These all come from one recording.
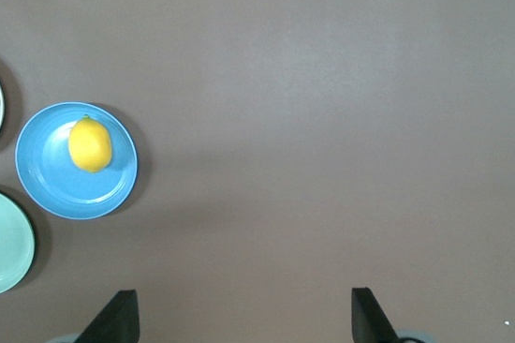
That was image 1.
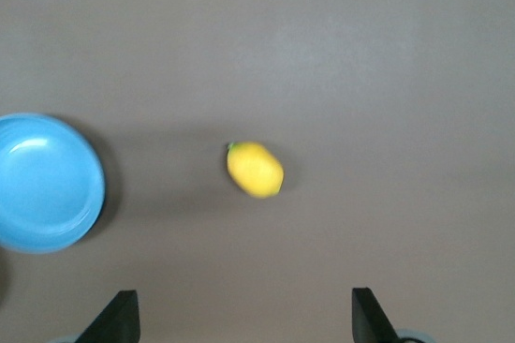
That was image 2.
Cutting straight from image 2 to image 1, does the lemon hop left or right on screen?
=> left
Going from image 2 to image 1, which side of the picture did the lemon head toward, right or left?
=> left
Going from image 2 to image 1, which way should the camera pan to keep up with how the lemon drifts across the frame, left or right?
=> left
